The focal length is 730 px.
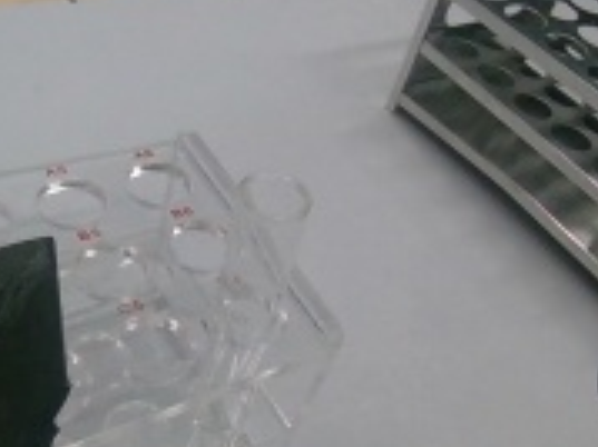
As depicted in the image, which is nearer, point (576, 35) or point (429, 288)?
point (429, 288)

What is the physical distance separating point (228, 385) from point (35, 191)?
0.070 metres

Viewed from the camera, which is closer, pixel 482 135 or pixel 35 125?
pixel 35 125

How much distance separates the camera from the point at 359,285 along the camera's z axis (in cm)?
28.5

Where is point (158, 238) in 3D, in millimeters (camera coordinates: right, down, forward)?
(-35, 4, 178)

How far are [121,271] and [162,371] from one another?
0.029m

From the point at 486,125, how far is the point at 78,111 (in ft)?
0.613

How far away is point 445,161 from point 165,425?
9.43 inches

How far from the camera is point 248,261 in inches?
6.97

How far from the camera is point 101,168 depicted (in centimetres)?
19.1

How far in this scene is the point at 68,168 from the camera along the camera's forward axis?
0.614 ft

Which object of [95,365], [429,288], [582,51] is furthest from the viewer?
[582,51]

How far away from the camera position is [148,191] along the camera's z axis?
0.623 ft

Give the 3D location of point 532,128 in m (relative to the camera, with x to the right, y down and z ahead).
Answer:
(0.099, -0.040, 0.318)

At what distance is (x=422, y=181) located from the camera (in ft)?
1.129

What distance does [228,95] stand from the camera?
35.6 cm

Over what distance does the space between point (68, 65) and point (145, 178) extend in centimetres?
17.3

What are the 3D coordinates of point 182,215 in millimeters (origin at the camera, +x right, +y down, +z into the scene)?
(-30, -2, 185)

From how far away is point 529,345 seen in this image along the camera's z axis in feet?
0.934

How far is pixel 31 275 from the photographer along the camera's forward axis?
85mm

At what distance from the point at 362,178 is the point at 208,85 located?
0.090 metres

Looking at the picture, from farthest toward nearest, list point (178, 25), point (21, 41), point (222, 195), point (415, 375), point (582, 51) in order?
1. point (178, 25)
2. point (21, 41)
3. point (582, 51)
4. point (415, 375)
5. point (222, 195)

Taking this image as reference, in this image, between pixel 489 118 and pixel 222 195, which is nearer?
pixel 222 195
